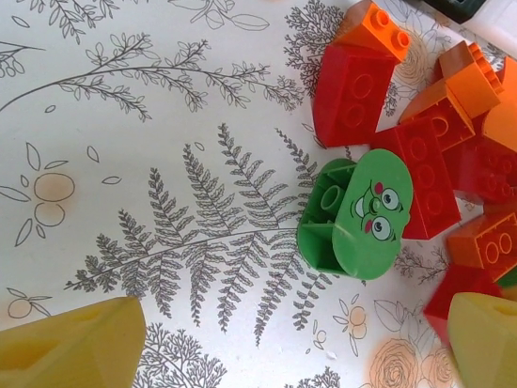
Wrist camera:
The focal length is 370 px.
Suppose the red lego at pixel (355,75) gets nudged to the left in the picture; would it end up more centred? Yes
If this photo were printed across a two-page spread, which page would the orange brick at pixel (368,26) be on, left or right? Right
